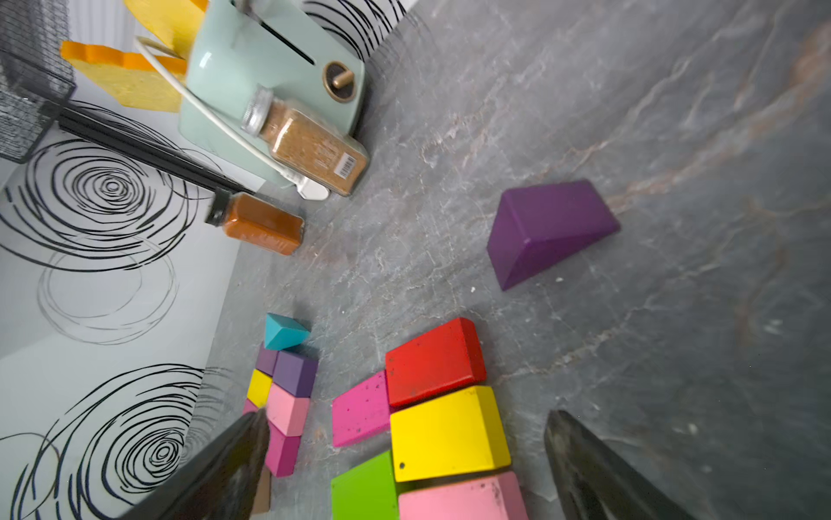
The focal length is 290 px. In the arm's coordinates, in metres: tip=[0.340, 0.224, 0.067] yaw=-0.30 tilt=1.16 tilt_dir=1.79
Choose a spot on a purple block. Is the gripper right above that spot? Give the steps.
Purple block: pixel (552, 219)
Where the gripper would land: (504, 422)
Offset right in the picture: about 0.042 m
Offset up in the picture: about 0.073 m
Picture right, in the arm's axes = (cos(yaw), sin(yaw)) = (cos(-0.30), sin(-0.30)) = (0.955, -0.296)
Picture up, in the arm's axes = (-sin(yaw), cos(yaw)) = (0.296, 0.955)
Move = offset right * picture right + offset up * picture up = 0.042 * (0.955, -0.296) + 0.073 * (0.296, 0.955) = (0.062, 0.057) m
New position = tip + move = (0.340, 0.224) + (0.062, 0.057) = (0.402, 0.281) m
Distance to move = sqrt(0.062^2 + 0.057^2) = 0.084 m
Lined up (within 0.02 m)? 0.084 >= 0.02, so no
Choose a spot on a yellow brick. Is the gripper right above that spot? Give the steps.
Yellow brick: pixel (448, 434)
Where the gripper would land: (504, 422)
Offset right in the picture: about -0.025 m
Offset up in the picture: about -0.005 m
Picture right, in the arm's axes = (cos(yaw), sin(yaw)) = (cos(-0.30), sin(-0.30)) = (0.955, -0.296)
Picture up, in the arm's axes = (-sin(yaw), cos(yaw)) = (0.296, 0.955)
Move = offset right * picture right + offset up * picture up = -0.025 * (0.955, -0.296) + (-0.005) * (0.296, 0.955) = (-0.025, 0.003) m
New position = tip + move = (0.340, 0.224) + (-0.025, 0.003) = (0.315, 0.227) m
Distance to move = sqrt((-0.025)^2 + 0.003^2) = 0.025 m
Lined up (within 0.02 m)? 0.025 >= 0.02, so no
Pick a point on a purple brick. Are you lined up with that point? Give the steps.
Purple brick: pixel (266, 358)
Where the gripper would land: (504, 422)
Offset right in the picture: about -0.277 m
Offset up in the picture: about 0.052 m
Picture right, in the arm's axes = (cos(yaw), sin(yaw)) = (cos(-0.30), sin(-0.30)) = (0.955, -0.296)
Picture up, in the arm's axes = (-sin(yaw), cos(yaw)) = (0.296, 0.955)
Move = offset right * picture right + offset up * picture up = -0.277 * (0.955, -0.296) + 0.052 * (0.296, 0.955) = (-0.249, 0.132) m
New position = tip + move = (0.340, 0.224) + (-0.249, 0.132) = (0.091, 0.356) m
Distance to move = sqrt((-0.249)^2 + 0.132^2) = 0.282 m
Lined up (within 0.02 m)? 0.282 >= 0.02, so no
